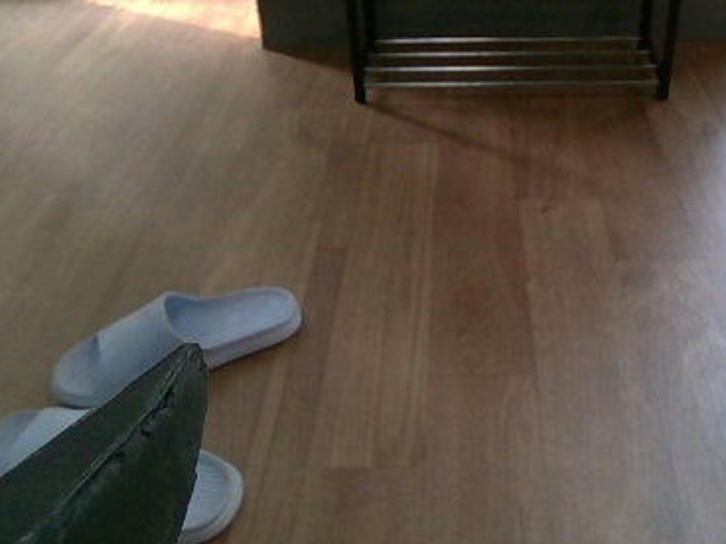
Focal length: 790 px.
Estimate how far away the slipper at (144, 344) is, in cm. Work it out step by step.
Actual size: about 23.8 cm
Opposite edges: (53, 373), (292, 298)
Apparent size = sqrt((292 - 53)^2 + (373 - 298)^2) = 250 px
Depth = focal length * actual size / apparent size = 790 * 23.8 / 250 = 75.2 cm
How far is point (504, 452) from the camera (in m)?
0.710
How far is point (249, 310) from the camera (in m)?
0.820
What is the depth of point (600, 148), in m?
1.160
